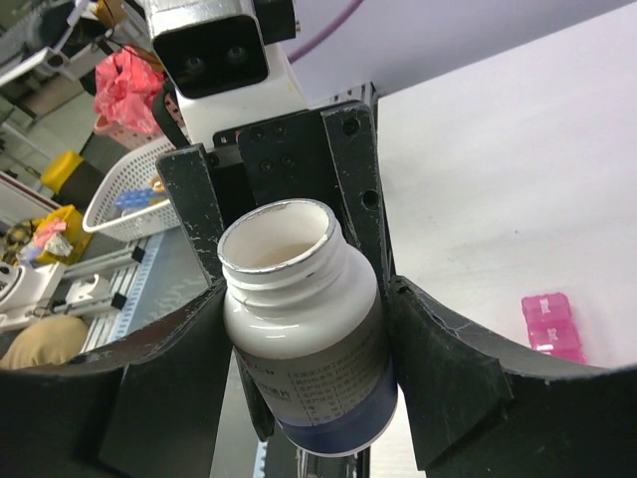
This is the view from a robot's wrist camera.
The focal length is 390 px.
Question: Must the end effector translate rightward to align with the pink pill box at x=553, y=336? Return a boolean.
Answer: true

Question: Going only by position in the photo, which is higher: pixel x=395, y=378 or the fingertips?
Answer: the fingertips

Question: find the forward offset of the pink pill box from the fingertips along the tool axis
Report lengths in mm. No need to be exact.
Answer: 70

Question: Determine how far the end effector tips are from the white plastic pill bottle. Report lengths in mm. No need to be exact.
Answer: 47

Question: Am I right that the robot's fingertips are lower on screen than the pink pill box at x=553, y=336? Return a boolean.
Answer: false

